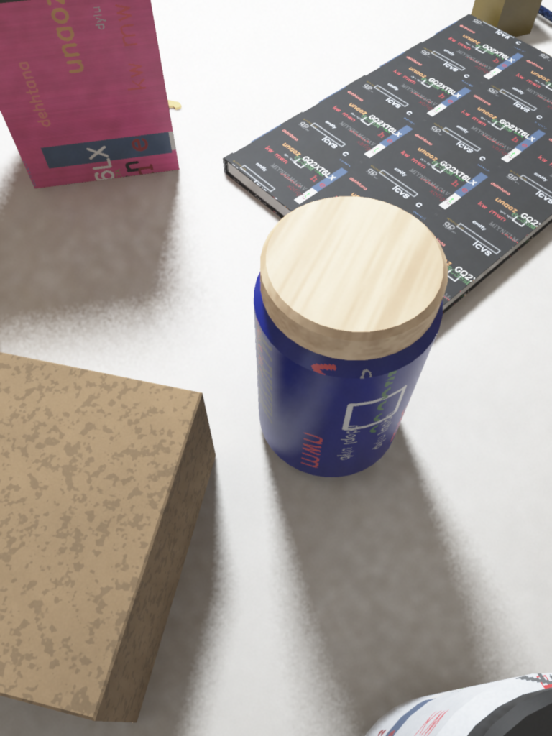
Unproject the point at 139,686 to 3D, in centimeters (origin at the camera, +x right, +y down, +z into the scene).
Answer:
(-5.0, 11.7, 21.9)

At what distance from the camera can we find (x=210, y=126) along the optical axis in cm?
40.8

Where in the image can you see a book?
[427, 146]

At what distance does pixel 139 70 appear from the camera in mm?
323

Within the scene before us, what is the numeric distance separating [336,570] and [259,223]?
0.676ft

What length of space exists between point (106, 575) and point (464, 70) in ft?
1.326

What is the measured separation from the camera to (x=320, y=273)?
0.191m

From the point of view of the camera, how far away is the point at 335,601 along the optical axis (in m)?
0.250

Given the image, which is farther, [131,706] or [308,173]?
[308,173]

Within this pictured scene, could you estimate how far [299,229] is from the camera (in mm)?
201

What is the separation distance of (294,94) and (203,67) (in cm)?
7.4

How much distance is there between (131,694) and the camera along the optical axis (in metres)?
0.210

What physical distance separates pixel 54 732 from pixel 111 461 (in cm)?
10.8

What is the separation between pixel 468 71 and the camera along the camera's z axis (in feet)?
1.378

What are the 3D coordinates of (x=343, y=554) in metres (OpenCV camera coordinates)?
(0.030, 0.081, 0.259)

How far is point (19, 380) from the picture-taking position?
0.231 meters

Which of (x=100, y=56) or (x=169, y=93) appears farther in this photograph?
(x=169, y=93)

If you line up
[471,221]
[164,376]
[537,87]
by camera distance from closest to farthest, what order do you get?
1. [164,376]
2. [471,221]
3. [537,87]
